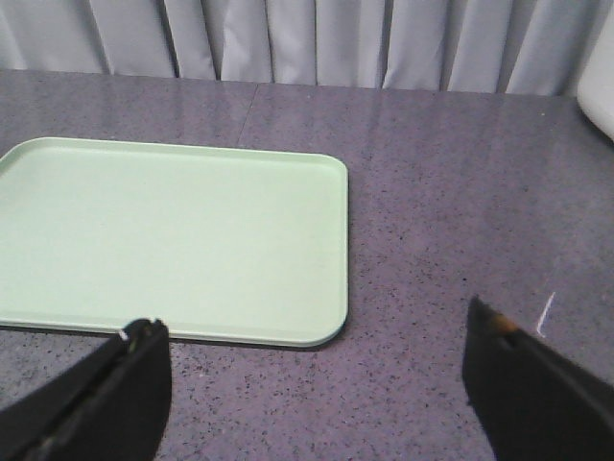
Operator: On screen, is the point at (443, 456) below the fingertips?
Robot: Yes
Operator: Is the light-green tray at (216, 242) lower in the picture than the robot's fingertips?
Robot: No
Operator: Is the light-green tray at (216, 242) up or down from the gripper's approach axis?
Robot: Down
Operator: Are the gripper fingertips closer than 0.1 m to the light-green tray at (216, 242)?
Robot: No
